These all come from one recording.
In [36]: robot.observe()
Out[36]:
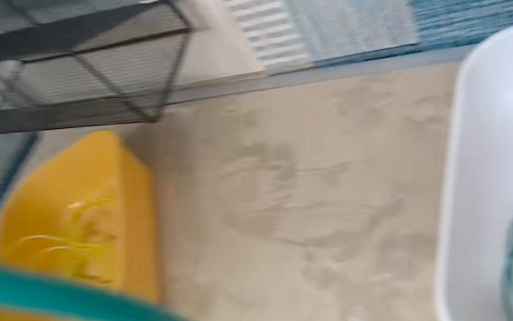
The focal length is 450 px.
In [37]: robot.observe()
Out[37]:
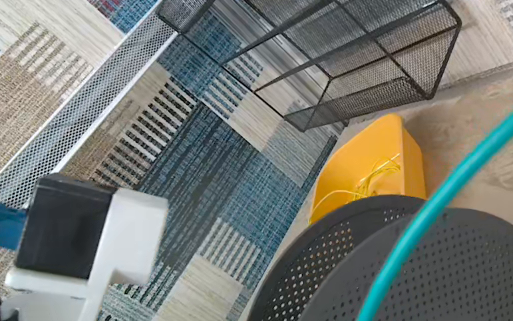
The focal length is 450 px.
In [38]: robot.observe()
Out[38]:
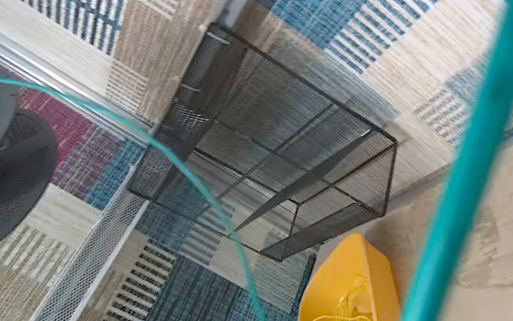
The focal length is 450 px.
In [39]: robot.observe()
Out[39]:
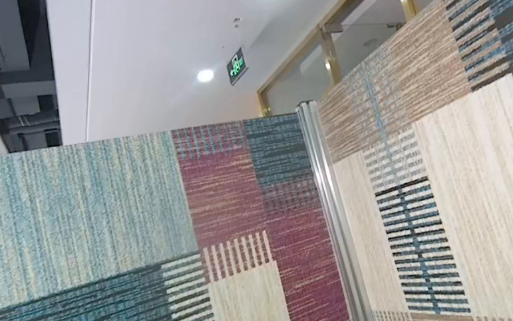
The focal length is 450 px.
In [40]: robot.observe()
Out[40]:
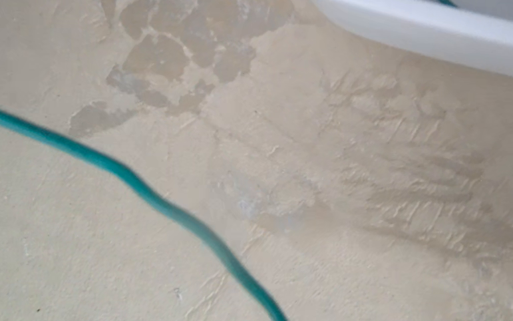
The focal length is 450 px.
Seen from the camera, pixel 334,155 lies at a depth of 0.187 m.
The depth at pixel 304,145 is 0.191 m.
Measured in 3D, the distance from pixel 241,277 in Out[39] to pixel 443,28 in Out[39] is 0.555 m.
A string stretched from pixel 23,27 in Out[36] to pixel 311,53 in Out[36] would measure 0.383 m.
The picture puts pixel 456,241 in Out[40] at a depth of 0.167 m.
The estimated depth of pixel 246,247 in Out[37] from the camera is 0.862 m.
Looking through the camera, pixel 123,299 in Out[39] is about 0.805 m away.
